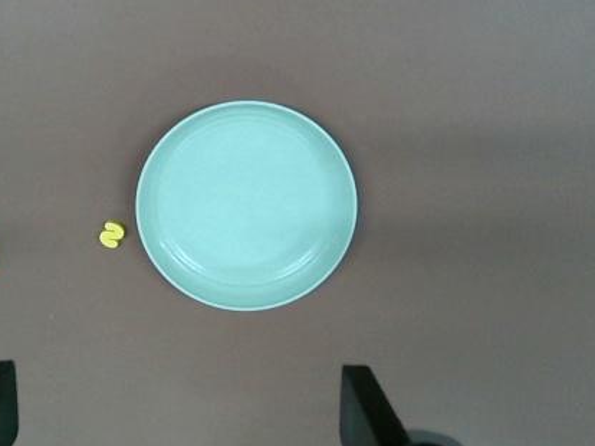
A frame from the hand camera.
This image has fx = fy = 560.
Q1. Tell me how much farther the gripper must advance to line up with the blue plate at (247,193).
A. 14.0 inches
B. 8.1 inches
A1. A

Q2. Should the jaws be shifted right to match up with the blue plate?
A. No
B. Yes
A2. B

